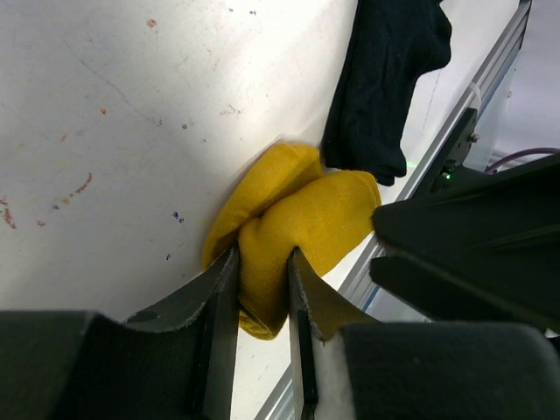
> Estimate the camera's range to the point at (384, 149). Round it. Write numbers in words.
Eight inches.
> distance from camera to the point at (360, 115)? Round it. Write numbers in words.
Seven inches.
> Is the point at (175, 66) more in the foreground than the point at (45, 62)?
No.
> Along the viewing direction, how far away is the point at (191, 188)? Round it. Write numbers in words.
Five inches.
